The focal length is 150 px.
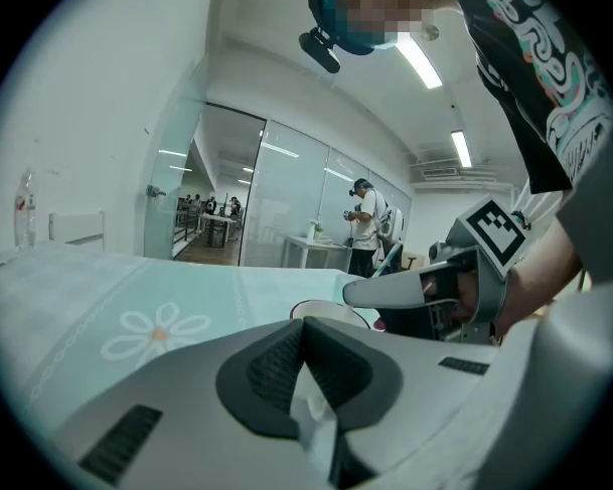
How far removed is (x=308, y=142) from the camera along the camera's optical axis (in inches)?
80.00

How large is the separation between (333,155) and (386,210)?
1440 mm

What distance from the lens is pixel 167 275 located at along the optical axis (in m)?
0.290

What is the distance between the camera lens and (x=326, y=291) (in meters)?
0.448

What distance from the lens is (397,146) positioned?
3.166m

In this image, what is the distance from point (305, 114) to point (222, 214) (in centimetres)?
260.5

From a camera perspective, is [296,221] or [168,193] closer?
[168,193]

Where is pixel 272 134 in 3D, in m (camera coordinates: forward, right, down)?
(1.756, -0.462, -1.505)

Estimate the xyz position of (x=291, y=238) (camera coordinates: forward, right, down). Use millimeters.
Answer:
(1974, -198, -79)

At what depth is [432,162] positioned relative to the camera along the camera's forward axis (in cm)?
282.4

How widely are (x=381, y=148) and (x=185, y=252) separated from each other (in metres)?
4.743

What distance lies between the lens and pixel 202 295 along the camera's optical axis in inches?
10.74

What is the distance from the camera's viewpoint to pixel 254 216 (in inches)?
73.88

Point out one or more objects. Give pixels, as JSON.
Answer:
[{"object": "white cup", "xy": [321, 311]}]

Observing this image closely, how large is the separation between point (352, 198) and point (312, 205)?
2.920 feet

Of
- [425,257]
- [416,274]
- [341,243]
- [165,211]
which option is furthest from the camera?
[425,257]

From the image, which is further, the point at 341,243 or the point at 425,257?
the point at 425,257

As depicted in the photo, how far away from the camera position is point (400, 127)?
235.0 cm
